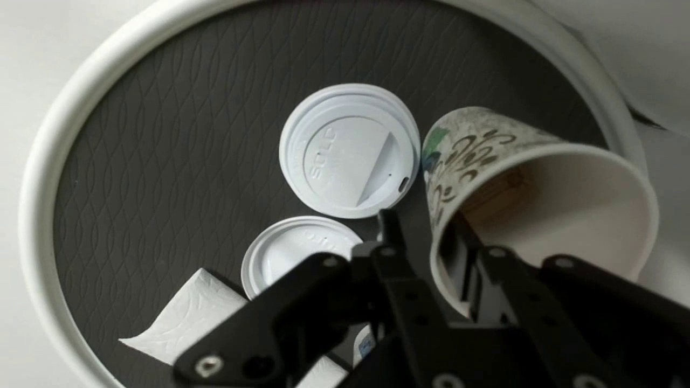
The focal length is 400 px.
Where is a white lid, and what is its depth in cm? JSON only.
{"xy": [351, 146], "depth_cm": 24.2}
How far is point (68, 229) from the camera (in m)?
0.271
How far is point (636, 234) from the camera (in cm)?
16.2
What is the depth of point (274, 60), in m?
0.232
